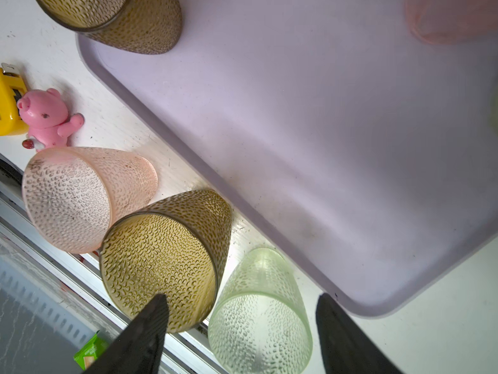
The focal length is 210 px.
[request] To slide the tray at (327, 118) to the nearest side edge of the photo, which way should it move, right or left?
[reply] Right
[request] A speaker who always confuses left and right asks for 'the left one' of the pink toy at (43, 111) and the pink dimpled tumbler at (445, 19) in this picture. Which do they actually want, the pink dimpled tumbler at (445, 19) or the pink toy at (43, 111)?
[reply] The pink dimpled tumbler
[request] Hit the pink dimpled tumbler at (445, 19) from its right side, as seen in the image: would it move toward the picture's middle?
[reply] Yes
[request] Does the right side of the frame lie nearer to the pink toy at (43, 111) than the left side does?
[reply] No
